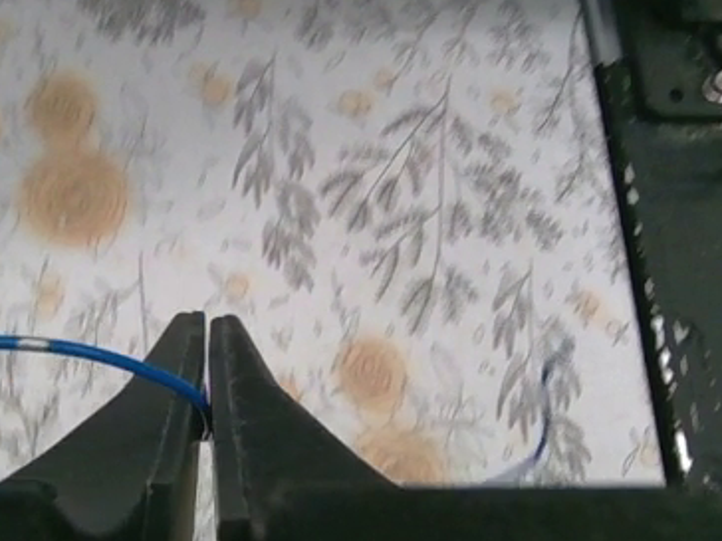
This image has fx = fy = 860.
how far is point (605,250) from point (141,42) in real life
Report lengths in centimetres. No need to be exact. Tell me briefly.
About 22 cm, straight-line.
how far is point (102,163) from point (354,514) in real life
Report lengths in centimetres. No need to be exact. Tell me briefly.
About 34 cm, straight-line.
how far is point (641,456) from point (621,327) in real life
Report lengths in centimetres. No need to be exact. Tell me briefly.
About 5 cm, straight-line.
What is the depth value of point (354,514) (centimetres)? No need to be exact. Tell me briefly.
Looks like 3 cm.
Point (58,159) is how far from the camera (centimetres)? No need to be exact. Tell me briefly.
It's 35 cm away.
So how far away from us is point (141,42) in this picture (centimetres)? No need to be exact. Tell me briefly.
About 37 cm.
